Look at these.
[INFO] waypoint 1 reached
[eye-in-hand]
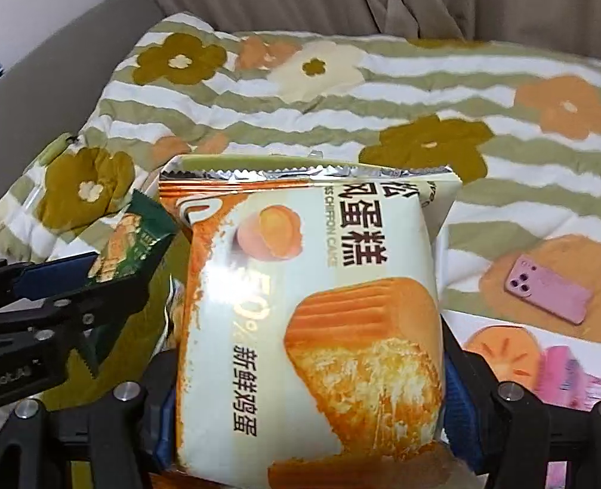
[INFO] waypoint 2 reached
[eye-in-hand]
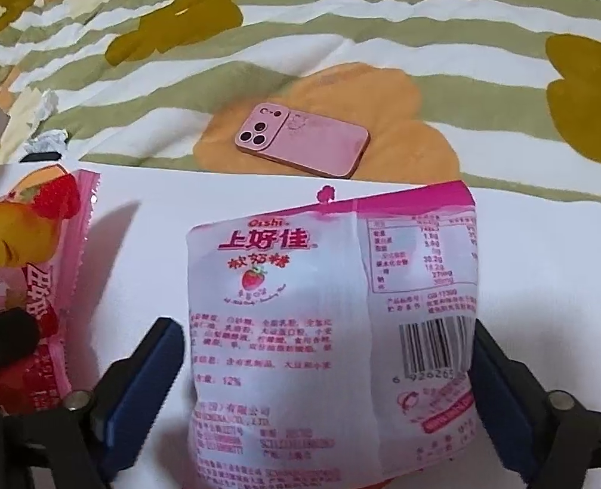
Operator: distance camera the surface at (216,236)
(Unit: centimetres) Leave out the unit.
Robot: 11.2
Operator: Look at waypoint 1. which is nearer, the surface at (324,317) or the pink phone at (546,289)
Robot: surface at (324,317)
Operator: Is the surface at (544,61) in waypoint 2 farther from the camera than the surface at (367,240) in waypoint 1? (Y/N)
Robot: Y
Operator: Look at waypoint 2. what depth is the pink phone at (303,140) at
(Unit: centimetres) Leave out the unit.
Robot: 36.6
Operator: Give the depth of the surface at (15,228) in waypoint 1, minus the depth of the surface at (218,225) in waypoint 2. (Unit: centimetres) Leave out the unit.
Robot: 56.0
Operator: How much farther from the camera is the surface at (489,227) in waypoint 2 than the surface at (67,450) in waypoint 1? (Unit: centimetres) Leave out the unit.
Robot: 5.1
